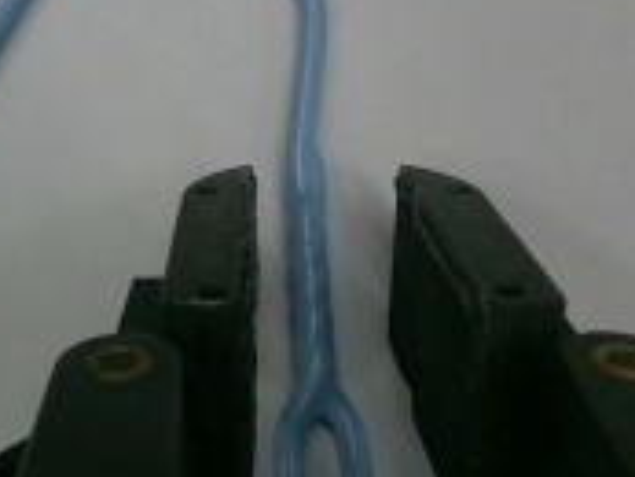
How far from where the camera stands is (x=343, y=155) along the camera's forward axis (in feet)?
0.379

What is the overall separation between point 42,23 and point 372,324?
6.7cm

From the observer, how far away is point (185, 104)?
0.116m

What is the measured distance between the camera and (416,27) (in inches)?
4.77

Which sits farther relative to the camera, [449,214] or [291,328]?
[291,328]

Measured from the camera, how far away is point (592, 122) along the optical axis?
119mm

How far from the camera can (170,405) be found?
59mm

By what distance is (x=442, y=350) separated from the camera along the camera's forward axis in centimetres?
7.9

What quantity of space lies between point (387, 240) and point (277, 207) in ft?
0.053

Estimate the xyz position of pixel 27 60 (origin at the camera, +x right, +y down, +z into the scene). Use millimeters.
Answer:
(-44, -27, 116)

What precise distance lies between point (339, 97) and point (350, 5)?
16mm

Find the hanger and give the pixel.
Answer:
(310, 258)

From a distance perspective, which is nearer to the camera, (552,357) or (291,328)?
(552,357)

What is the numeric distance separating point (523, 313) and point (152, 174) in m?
0.061

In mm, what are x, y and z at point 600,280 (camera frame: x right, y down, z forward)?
(39, 6, 113)

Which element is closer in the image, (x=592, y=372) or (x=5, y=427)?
(x=592, y=372)

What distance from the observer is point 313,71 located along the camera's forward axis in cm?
11.8

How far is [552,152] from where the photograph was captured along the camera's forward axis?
0.385ft
